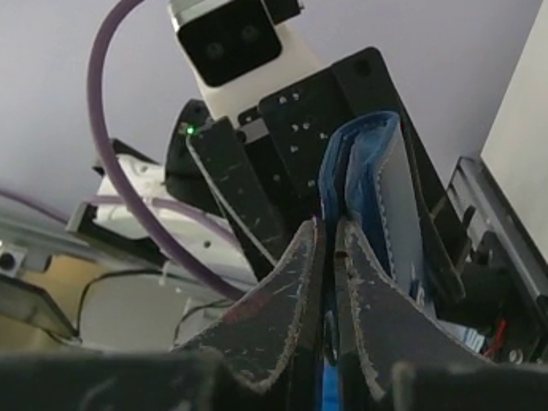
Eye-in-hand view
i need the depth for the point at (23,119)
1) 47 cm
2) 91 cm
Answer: 2
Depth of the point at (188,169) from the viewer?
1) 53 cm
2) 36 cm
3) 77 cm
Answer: 2
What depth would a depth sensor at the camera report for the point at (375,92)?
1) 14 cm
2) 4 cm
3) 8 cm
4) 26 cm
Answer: 4
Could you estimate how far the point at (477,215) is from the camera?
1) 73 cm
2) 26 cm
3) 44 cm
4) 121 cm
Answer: 1
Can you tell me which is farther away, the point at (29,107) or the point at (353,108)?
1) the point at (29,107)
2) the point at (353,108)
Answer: 1
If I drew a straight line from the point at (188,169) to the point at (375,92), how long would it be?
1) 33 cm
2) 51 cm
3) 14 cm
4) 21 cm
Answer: 3
